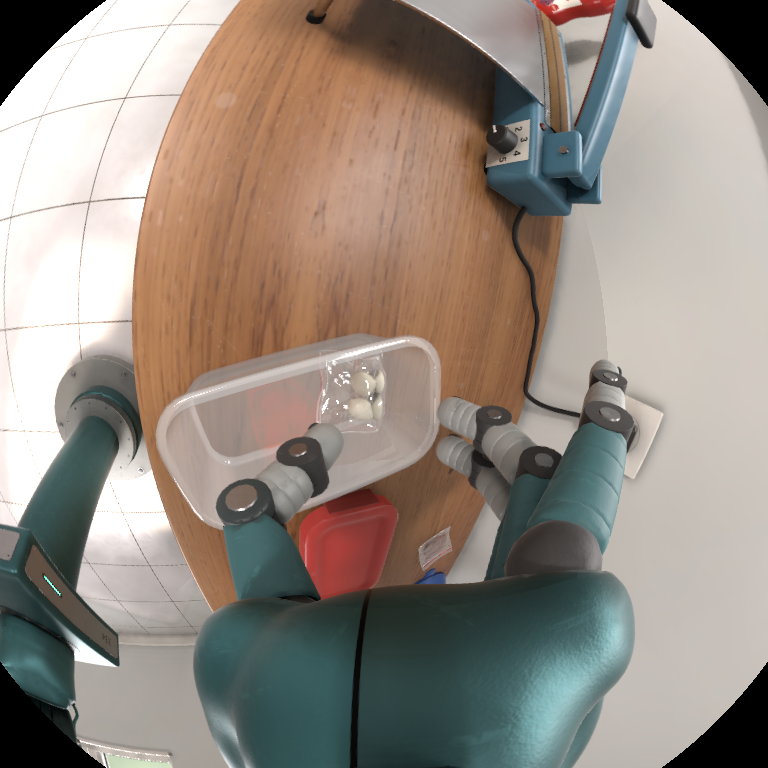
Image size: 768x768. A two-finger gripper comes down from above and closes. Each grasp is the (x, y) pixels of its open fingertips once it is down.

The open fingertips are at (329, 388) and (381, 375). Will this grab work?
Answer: Yes

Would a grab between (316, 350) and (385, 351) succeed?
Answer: No

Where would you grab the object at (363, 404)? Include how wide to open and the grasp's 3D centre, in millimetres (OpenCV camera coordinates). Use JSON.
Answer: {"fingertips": [[346, 423], [367, 343]], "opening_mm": 62, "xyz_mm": [-20, 1, 206]}

